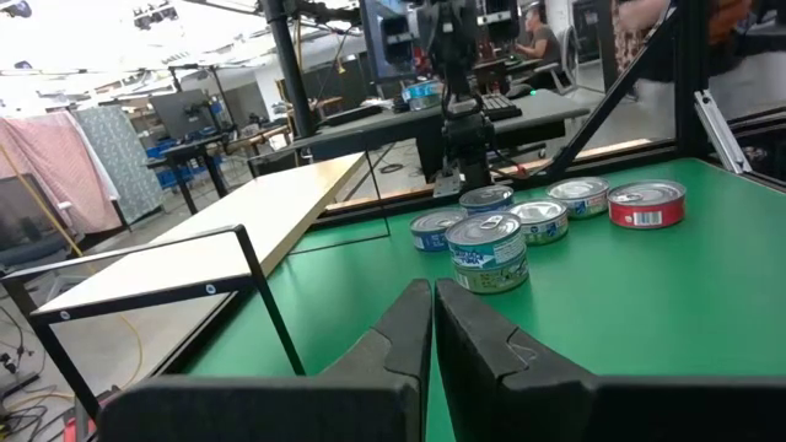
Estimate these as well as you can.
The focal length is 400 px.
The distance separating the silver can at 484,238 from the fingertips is 0.327 metres.
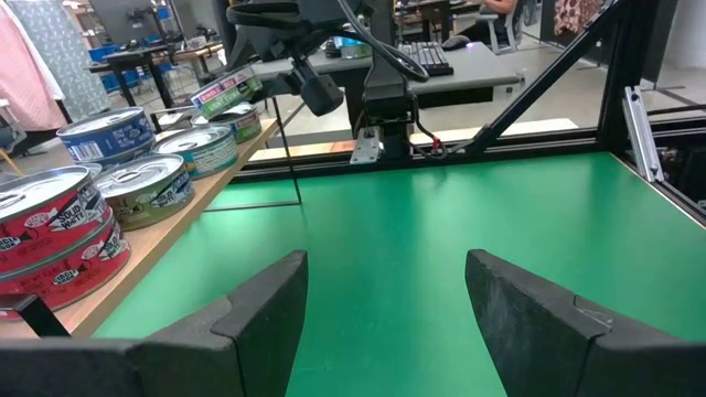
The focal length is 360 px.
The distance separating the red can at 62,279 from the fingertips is 0.212 metres.
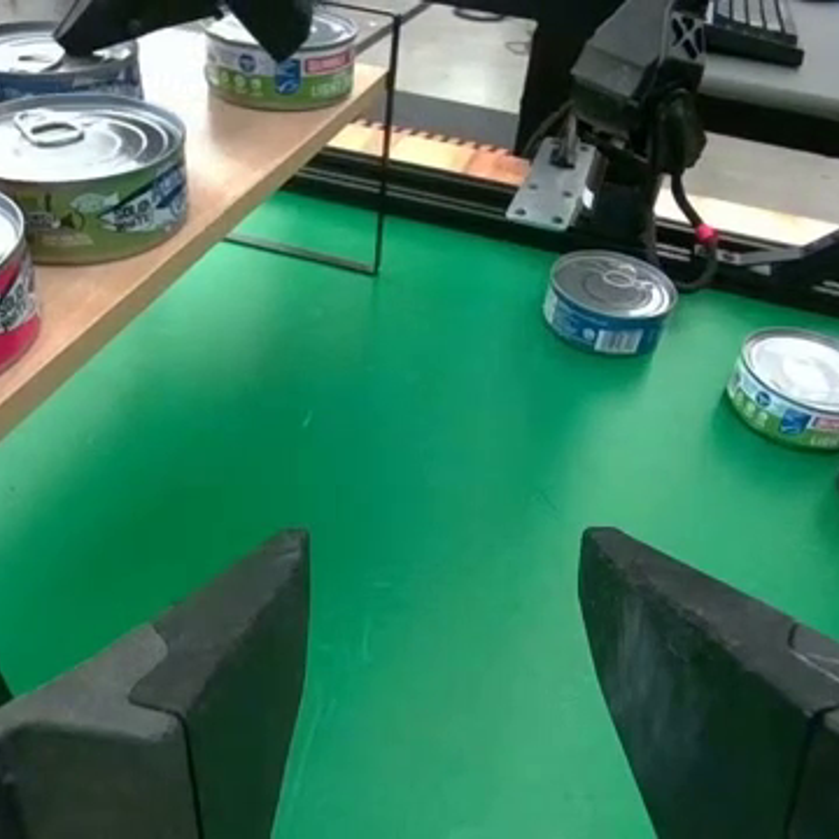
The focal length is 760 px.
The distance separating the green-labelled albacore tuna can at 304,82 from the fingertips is 0.351 metres.
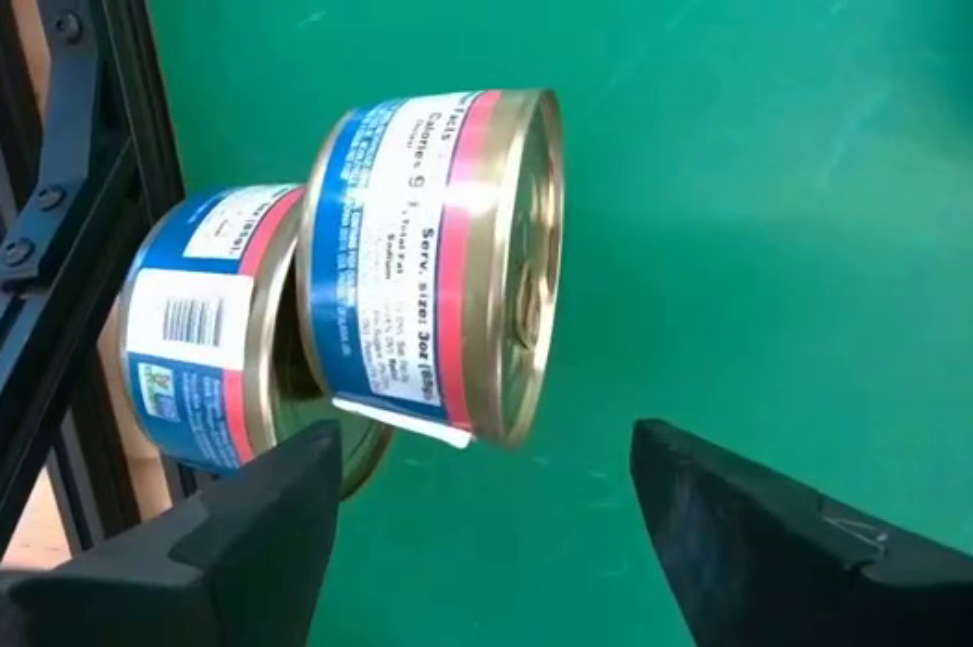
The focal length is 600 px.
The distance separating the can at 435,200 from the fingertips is 0.045 metres.
